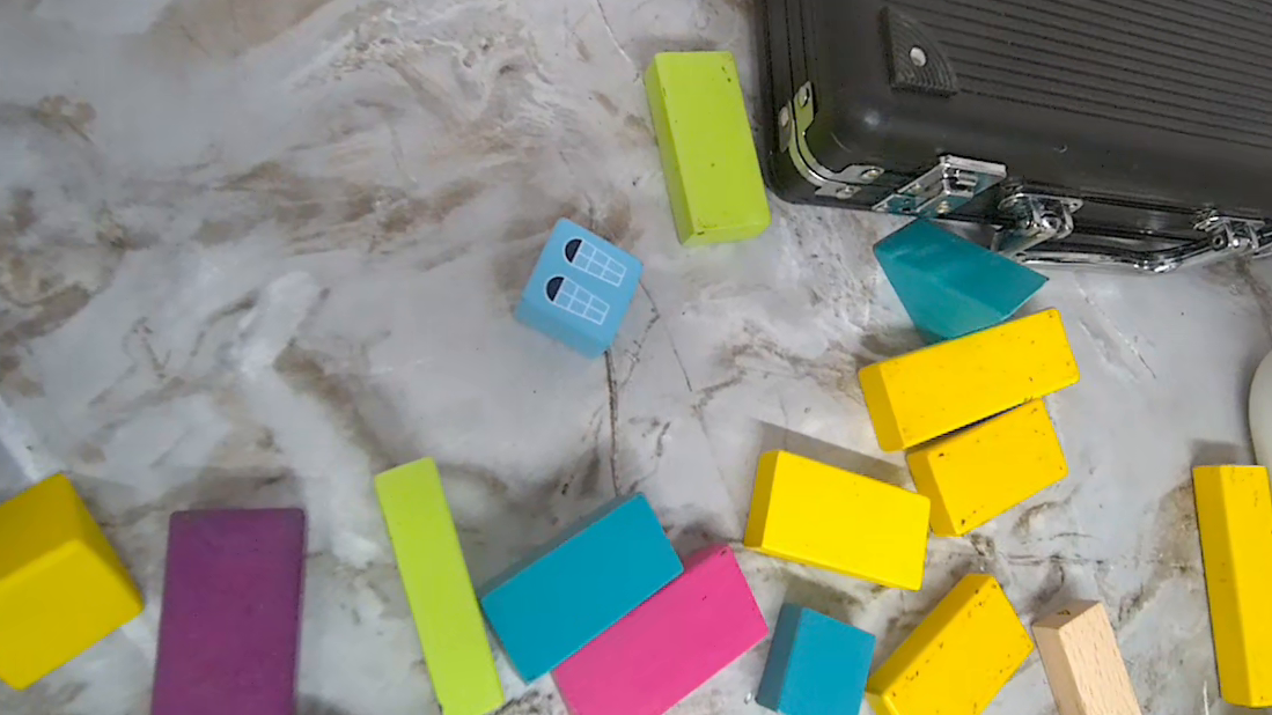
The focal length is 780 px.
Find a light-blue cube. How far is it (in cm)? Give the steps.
Pixel: (578, 295)
Edges: (556, 339), (605, 241)
Size in pixels = sqrt((605 - 556)^2 + (339 - 241)^2) = 110 px
Physical size: about 3.1 cm
Depth = focal length * physical size / size in pixels = 780 * 3.1 / 110 = 22.0 cm
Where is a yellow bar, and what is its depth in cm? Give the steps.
Pixel: (964, 651)
Edges: (911, 633), (987, 706)
Size in pixels = sqrt((987 - 911)^2 + (706 - 633)^2) = 105 px
Physical size: about 3.4 cm
Depth = focal length * physical size / size in pixels = 780 * 3.4 / 105 = 25.3 cm
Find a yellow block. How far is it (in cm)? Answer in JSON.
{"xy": [30, 589], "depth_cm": 17.0}
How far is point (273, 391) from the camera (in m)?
0.21
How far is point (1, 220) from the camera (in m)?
0.20
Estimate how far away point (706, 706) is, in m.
0.24
